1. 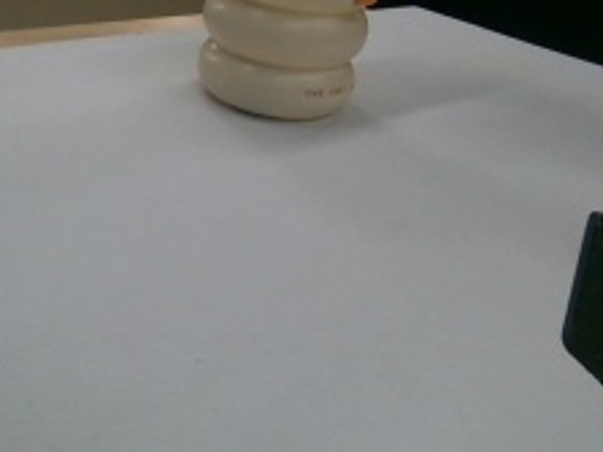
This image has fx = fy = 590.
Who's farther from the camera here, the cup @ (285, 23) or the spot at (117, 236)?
the cup @ (285, 23)
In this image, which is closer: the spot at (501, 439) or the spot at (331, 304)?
the spot at (501, 439)
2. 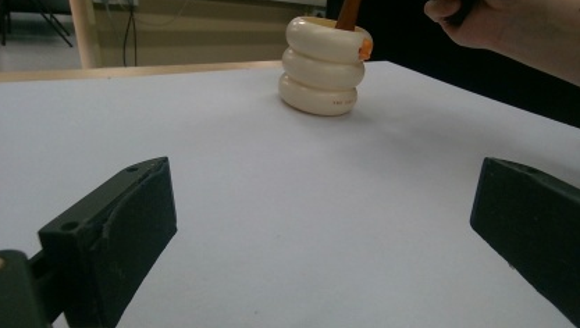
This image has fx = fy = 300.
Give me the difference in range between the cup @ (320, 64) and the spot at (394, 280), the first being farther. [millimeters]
~159 mm
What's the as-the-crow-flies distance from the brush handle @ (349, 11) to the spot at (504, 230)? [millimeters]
~330 mm
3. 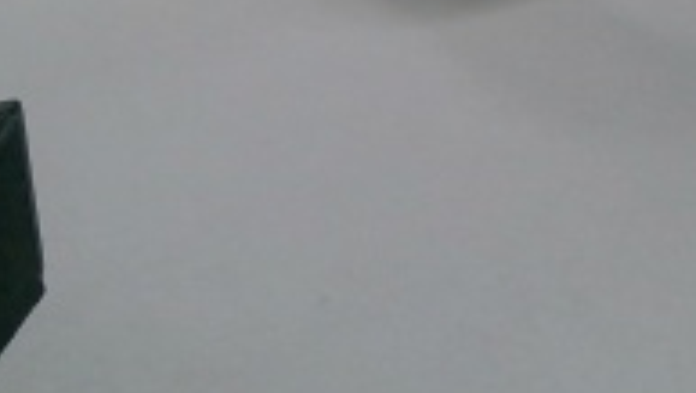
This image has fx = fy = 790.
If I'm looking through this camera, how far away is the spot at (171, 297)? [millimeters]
~190 mm
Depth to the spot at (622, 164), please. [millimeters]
~255 mm
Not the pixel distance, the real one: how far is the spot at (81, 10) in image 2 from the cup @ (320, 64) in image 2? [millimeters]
~1456 mm
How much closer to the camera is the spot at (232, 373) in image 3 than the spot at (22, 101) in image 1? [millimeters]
150 mm
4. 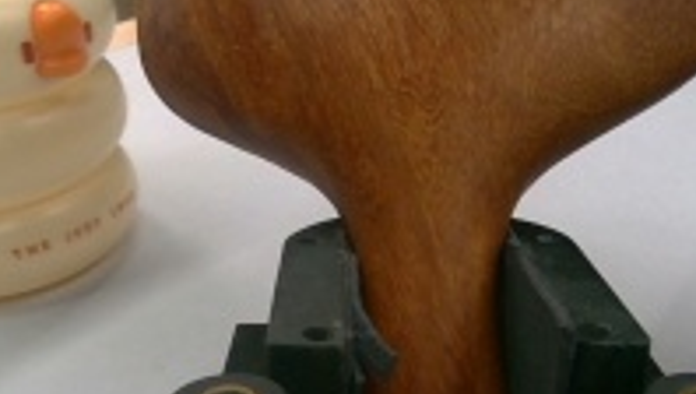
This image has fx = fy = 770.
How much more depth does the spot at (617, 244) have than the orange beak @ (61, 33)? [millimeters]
~71 mm
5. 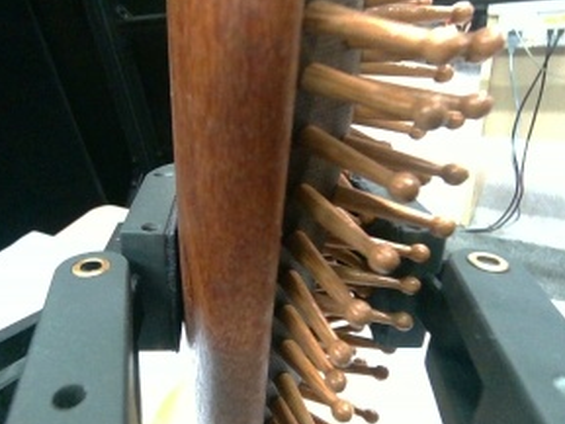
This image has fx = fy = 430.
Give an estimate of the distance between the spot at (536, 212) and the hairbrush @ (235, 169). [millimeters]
~1587 mm
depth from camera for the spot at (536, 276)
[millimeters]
~1342 mm
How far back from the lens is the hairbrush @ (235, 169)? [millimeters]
~60 mm
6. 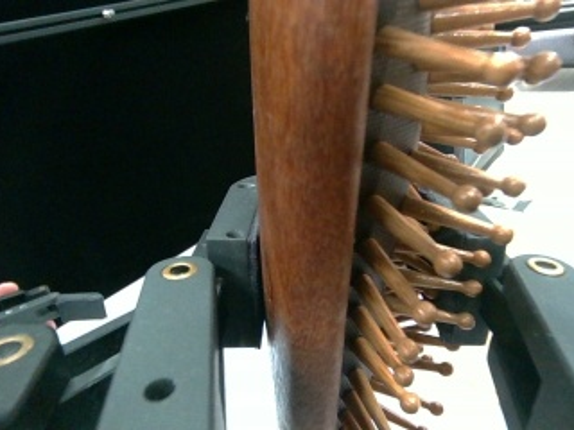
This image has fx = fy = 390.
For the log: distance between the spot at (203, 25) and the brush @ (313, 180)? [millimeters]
~1288 mm
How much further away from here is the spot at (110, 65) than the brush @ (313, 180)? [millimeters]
~1001 mm
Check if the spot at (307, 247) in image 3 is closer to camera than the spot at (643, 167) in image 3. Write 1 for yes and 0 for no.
1
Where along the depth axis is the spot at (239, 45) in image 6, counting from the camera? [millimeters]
~1280 mm
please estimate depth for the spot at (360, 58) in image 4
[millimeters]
~85 mm
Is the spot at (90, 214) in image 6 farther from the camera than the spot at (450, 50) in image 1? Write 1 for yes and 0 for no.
1
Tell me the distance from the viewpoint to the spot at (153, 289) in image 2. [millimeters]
~150 mm
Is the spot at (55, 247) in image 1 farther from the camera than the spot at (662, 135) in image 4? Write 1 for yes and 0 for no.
0
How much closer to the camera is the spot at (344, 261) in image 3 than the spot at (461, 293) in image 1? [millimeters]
45 mm
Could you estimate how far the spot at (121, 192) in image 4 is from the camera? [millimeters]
~272 mm
